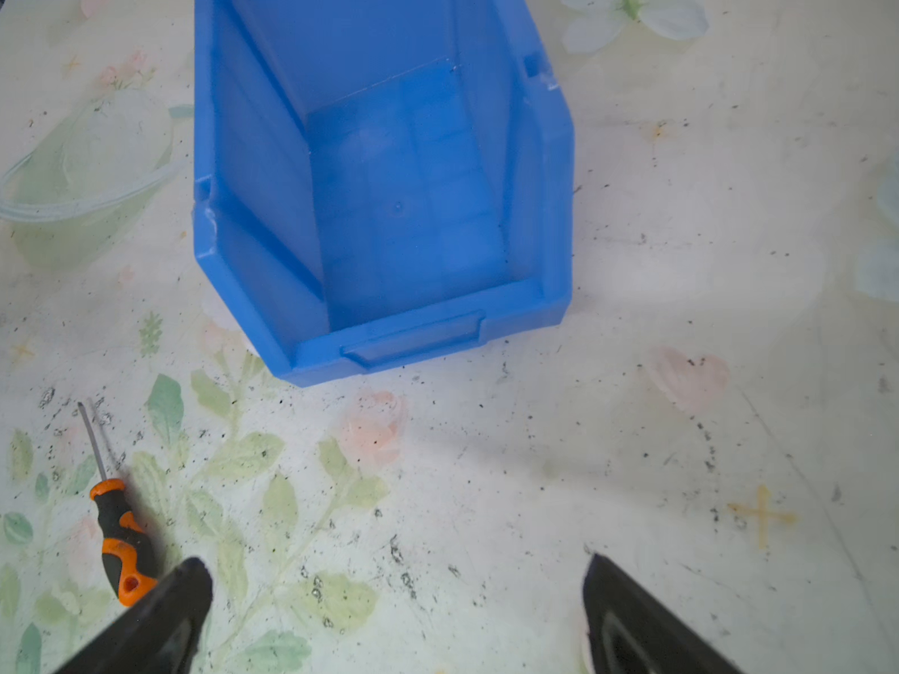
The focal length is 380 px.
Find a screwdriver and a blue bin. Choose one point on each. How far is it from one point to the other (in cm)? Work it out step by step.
Screwdriver: pixel (130, 565), depth ≈ 23.5 cm
Blue bin: pixel (384, 154), depth ≈ 28.5 cm
Difference in the image plane ≈ 30.5 cm
Depth difference = 28.5 - 23.5 = 5.0 cm
Total distance = √(difference in the image plane² + depth difference²) = √(30.5² + 5.0²) = 30.9 cm
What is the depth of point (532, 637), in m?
0.192
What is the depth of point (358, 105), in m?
0.304
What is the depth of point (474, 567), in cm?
20.6
